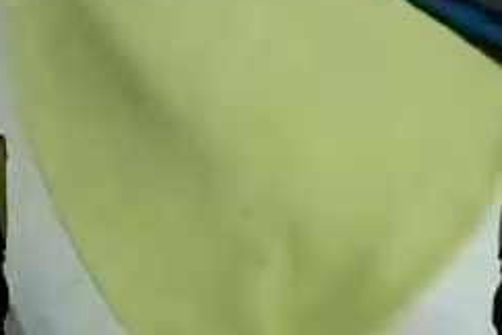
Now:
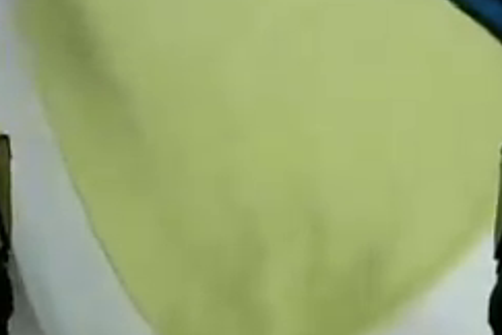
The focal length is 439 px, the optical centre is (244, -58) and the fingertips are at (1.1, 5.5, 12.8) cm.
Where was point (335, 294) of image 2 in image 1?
[329, 303]
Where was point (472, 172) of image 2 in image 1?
[455, 178]
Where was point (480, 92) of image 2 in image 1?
[457, 95]
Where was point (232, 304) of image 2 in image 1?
[222, 320]
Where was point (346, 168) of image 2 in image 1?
[329, 179]
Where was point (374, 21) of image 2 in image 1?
[345, 35]
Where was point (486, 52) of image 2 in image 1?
[459, 56]
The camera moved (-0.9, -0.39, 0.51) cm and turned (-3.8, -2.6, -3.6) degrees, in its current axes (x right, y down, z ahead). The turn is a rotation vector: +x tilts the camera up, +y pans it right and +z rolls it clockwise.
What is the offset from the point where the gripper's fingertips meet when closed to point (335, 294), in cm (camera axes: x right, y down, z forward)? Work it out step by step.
Match in image 1: (329, 303)
Lens distortion: too large to triangulate
Depth by eye: about 13.5 cm
Right of the camera: about 3.7 cm
Down from the camera: about 14.5 cm
From the fingertips = (right, down, depth) - fingertips = (3.7, 14.5, 13.5) - (1.1, 5.5, 12.8) = (2.6, 9.0, 0.7) cm
Is that point where the fingertips would close? no
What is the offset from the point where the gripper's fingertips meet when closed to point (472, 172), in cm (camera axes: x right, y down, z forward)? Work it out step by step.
Match in image 1: (455, 178)
Lens distortion: too large to triangulate
Depth by eye: about 16.7 cm
Right of the camera: about 10.8 cm
Down from the camera: about 10.9 cm
From the fingertips = (right, down, depth) - fingertips = (10.8, 10.9, 16.7) - (1.1, 5.5, 12.8) = (9.7, 5.4, 3.9) cm
Is that point where the fingertips would close? no
